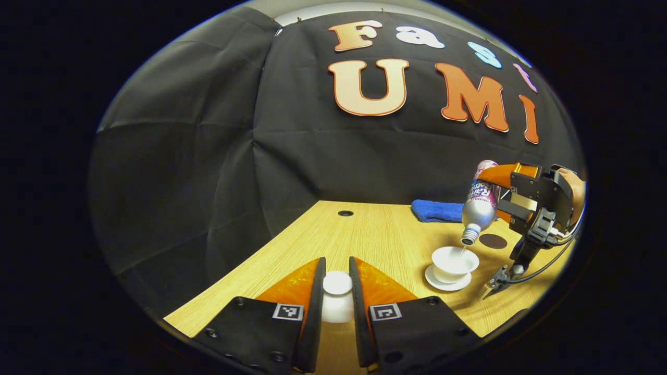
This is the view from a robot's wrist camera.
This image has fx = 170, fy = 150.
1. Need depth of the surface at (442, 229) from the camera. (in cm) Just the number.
41.2
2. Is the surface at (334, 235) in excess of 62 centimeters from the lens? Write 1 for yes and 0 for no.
0
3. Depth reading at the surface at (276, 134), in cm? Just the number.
61.3
